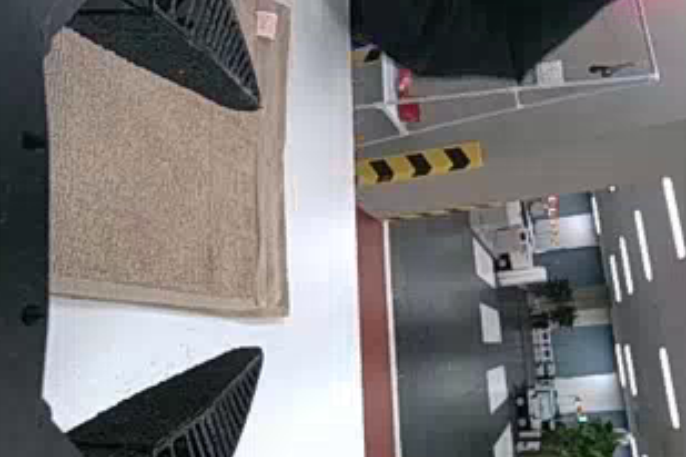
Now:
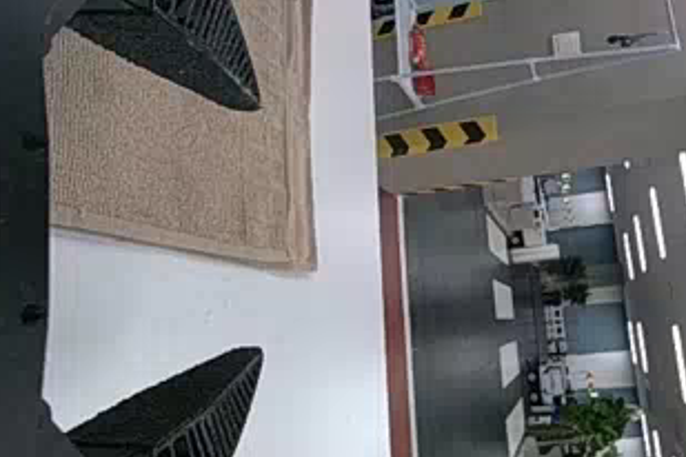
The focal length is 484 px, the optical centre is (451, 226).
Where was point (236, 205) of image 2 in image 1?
[202, 253]
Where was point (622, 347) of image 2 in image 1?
[610, 369]
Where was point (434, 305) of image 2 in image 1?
[419, 329]
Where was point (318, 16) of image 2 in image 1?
[295, 56]
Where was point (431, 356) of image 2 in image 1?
[417, 381]
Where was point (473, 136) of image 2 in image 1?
[458, 162]
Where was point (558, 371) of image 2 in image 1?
[546, 395]
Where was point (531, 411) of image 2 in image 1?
[519, 437]
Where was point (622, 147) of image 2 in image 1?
[607, 173]
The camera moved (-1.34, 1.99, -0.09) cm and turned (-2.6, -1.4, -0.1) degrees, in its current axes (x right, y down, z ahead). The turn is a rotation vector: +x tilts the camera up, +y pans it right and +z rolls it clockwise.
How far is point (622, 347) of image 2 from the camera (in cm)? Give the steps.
In image 1: (610, 369)
Lens distortion: small
Without the rotation = (610, 369) rotated by (2.6, 1.4, 0.1) degrees = (621, 347)
Shift in x = 621 - 622 = -1 px, too small to triangulate
Depth by eye ≈ 1029.7 cm
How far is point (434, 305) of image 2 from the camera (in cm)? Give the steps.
In image 1: (419, 329)
Lens distortion: small
Without the rotation = (419, 329) rotated by (2.6, 1.4, 0.1) degrees = (431, 306)
Shift in x = 431 - 434 = -3 px, too small to triangulate
Depth by eye ≈ 383.5 cm
